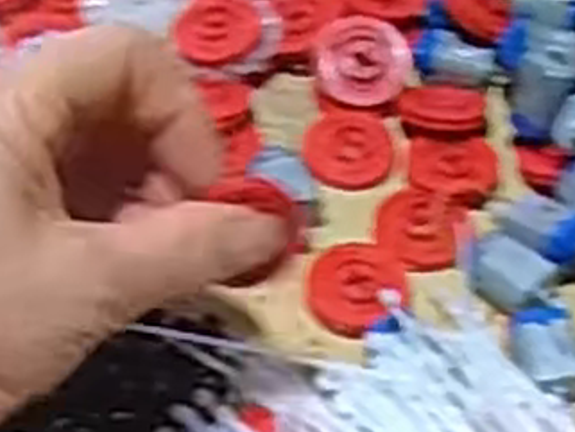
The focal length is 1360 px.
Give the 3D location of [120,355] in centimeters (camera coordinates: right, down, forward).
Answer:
(-4.9, 4.1, 39.6)

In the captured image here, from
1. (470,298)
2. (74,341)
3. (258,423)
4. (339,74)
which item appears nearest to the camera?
(74,341)

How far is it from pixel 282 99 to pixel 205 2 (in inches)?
1.77

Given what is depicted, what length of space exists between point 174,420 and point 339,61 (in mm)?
158

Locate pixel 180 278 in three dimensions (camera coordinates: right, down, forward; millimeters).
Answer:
(-26, 15, 326)

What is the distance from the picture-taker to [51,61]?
12.58 inches

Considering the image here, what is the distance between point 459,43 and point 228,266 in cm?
18.1

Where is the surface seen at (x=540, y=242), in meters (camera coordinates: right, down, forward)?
(0.078, 0.008, 0.424)

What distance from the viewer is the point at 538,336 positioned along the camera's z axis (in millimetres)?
403

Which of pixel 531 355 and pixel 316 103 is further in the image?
pixel 316 103

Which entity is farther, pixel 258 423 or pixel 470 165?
pixel 470 165

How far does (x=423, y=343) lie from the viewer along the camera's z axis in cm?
39.4

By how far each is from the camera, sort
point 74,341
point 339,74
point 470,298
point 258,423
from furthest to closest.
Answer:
1. point 339,74
2. point 470,298
3. point 258,423
4. point 74,341

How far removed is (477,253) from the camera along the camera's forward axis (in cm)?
41.8

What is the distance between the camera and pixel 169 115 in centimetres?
34.1

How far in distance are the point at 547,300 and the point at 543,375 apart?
0.100 ft

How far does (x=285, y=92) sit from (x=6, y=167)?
0.20 m

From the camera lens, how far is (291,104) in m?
0.48

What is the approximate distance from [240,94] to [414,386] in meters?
0.14

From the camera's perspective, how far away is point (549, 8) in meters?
0.47

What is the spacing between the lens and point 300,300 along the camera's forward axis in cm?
42.7

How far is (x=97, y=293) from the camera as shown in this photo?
30.5cm

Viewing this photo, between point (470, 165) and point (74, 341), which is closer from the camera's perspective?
point (74, 341)
